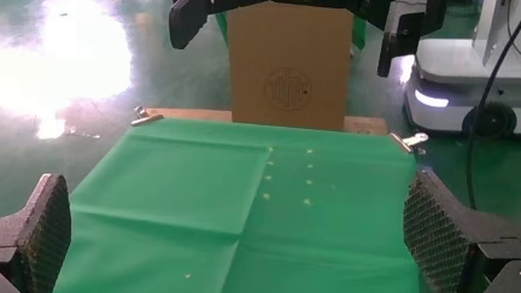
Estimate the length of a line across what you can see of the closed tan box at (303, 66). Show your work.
Real size ≈ 39.5 cm
Opposite edges: (229, 61), (348, 70)
Apparent size = √((348 − 229)² + (70 − 61)²) = 119 px
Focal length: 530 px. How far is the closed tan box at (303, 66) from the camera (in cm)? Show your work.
Depth = focal length × real size ÷ apparent size = 530 × 39.5 ÷ 119 = 175.9 cm
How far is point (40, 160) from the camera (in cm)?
240.4
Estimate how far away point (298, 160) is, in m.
1.017
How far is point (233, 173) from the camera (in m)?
0.984
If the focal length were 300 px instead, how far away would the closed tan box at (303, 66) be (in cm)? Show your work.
Depth = focal length × real size ÷ apparent size = 300 × 39.5 ÷ 119 = 99.6 cm
